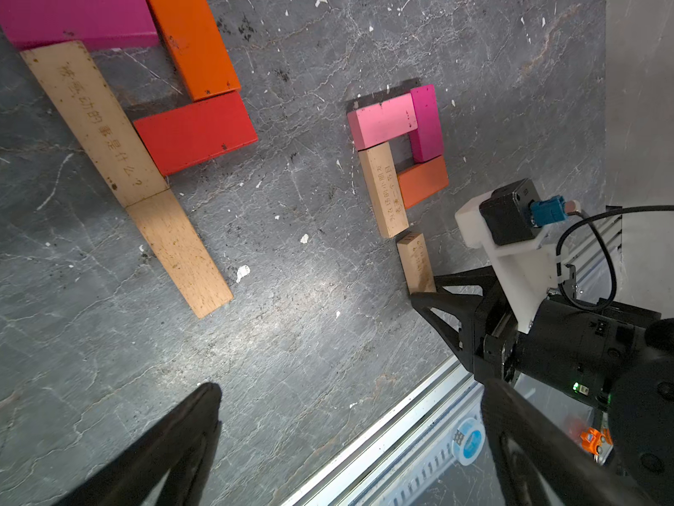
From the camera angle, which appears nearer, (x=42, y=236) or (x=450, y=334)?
(x=42, y=236)

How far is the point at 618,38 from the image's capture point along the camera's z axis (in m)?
0.433

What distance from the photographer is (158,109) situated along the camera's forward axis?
17.2cm

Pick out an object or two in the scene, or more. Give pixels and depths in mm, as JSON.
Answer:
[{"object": "tan stem", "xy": [383, 192], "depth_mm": 240}]

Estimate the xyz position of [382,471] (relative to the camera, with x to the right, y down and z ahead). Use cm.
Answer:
(5.0, 21.8, 30.9)

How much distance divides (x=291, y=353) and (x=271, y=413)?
0.155 ft

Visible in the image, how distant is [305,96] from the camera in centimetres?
21.1

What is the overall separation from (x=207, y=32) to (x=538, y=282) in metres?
0.261

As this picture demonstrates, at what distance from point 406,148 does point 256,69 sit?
0.466 ft

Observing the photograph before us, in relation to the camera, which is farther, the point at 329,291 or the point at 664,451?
the point at 329,291

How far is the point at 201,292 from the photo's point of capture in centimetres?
18.7

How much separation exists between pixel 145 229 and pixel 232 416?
5.67 inches

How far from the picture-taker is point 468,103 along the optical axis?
291 millimetres

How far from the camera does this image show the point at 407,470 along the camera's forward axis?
32.5cm

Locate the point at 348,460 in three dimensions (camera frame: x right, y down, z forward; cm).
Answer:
(1.3, 19.1, 28.6)

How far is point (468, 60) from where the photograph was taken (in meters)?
0.282

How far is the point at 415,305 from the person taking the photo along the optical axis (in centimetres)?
28.0

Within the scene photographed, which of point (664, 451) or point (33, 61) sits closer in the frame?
point (664, 451)
